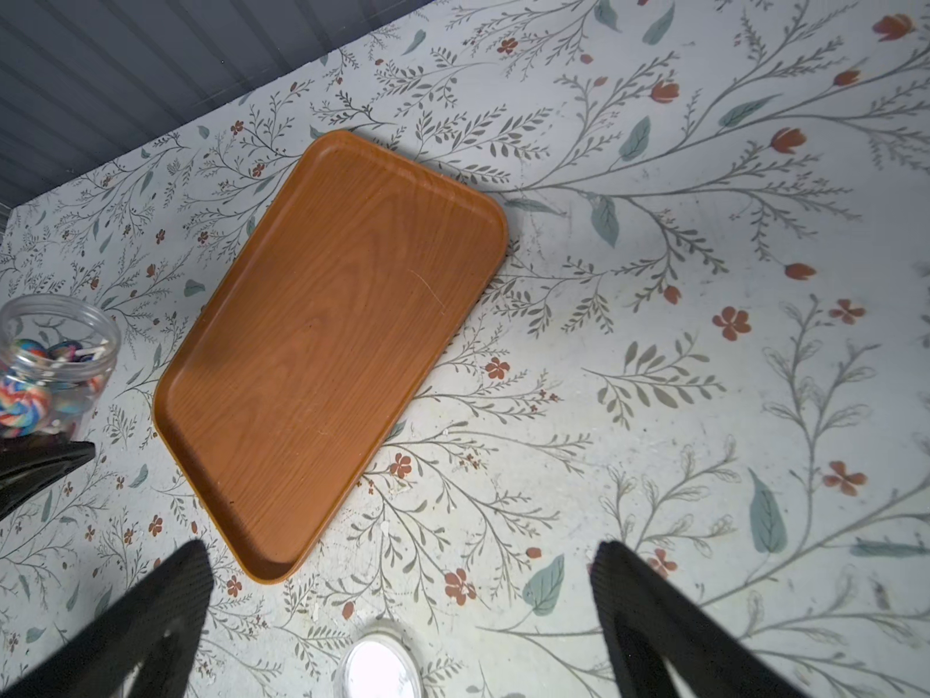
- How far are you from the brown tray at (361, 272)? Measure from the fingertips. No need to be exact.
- 246 mm.
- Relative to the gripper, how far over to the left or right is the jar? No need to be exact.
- Left by 184 mm.
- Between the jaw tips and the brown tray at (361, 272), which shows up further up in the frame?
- The brown tray at (361, 272).
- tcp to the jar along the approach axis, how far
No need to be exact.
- 106 mm.
